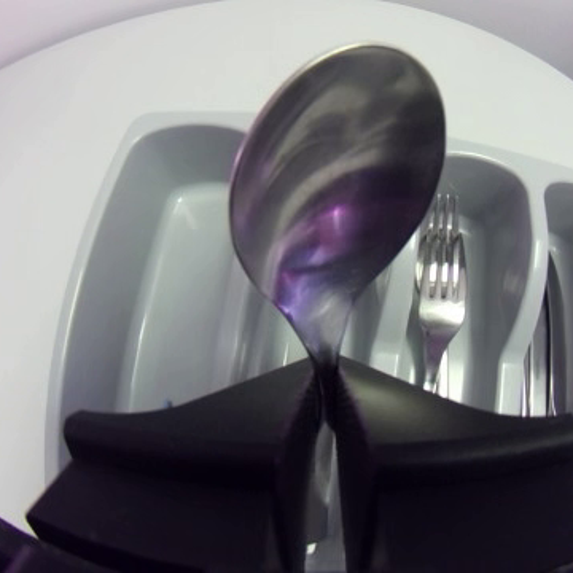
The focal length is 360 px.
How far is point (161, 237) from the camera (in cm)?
20.2
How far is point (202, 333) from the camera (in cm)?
18.7
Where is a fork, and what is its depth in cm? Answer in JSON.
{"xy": [438, 303], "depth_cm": 16.9}
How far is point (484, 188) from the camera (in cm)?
16.8
